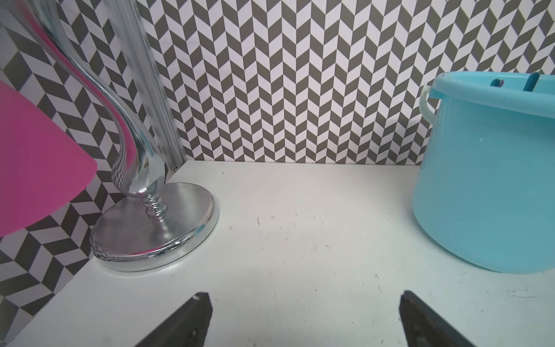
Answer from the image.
Relative to the camera, the point at (98, 305) sits at a depth of 21.1 cm.
From where the picture was taken, the point at (321, 201) is about 33.7 cm away.
From the viewpoint of this photo, the point at (378, 278) is 22.6 cm away.
The scene depth at the point at (367, 145) is 45.7 cm.
The point at (256, 138) lies at roughly 45.9 cm from the camera.
From the look of it, the point at (368, 195) is 35.0 cm from the camera.
The point at (186, 27) lies at roughly 35.1 cm from the camera.
